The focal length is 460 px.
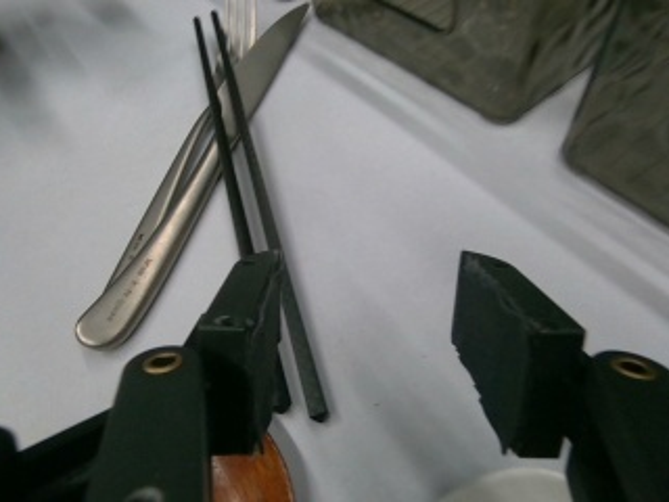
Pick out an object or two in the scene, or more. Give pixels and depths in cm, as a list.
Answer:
- shiny silver metal knife (185,220): 19.3 cm

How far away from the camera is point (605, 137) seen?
0.532 feet

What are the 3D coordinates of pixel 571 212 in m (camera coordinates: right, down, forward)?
(0.090, -0.015, 0.173)

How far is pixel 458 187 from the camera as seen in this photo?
0.19 m

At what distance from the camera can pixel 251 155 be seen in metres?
0.21

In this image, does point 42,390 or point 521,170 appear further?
point 521,170

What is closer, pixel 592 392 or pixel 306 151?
pixel 592 392

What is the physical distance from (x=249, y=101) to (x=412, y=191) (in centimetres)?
10.3

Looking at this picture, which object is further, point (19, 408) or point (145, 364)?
point (19, 408)

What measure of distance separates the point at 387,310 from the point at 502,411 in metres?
0.09

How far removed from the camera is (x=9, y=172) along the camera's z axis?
23.9 centimetres

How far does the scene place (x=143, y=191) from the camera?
21.5 cm

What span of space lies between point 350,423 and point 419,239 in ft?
0.24

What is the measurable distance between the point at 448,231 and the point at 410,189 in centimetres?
2.6

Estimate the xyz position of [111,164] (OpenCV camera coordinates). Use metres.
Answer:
(-0.114, -0.045, 0.230)

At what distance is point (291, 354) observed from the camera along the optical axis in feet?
0.52

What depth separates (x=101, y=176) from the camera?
22.6 cm

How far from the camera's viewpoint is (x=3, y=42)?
324 mm
